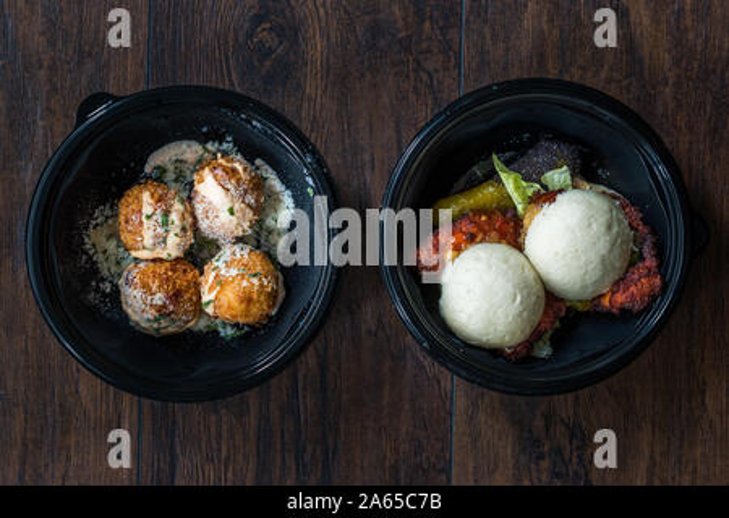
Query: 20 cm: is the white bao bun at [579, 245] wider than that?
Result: no
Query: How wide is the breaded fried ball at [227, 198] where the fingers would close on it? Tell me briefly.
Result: About 4 cm.
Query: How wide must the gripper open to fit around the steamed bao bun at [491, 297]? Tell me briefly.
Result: Roughly 6 cm.
